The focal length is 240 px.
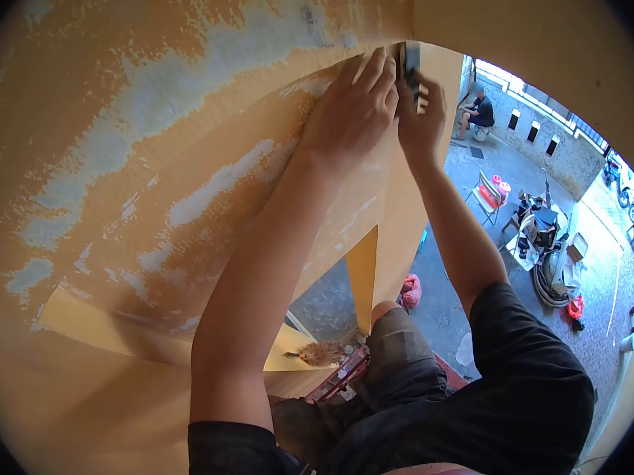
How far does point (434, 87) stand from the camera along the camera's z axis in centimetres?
25.2

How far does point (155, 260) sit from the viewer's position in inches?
8.02

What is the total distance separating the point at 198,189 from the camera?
19.7 cm

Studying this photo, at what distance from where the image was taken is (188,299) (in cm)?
26.8

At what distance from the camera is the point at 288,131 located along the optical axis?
0.743ft

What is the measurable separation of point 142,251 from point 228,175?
4.45 inches

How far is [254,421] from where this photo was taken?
178 millimetres

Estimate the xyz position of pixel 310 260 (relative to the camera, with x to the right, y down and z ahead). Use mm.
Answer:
(-12, 41, 426)

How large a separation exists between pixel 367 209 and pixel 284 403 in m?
0.594

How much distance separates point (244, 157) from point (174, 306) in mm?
202

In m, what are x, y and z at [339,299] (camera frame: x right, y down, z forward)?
(0.249, 0.688, 2.657)

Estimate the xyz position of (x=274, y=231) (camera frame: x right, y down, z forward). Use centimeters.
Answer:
(-3.9, -0.6, 22.2)

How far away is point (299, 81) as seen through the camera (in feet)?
0.638

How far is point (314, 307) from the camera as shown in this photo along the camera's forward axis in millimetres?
2659

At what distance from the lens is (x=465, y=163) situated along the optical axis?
339.4 centimetres

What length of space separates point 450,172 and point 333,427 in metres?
3.826

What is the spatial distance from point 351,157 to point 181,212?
0.176m
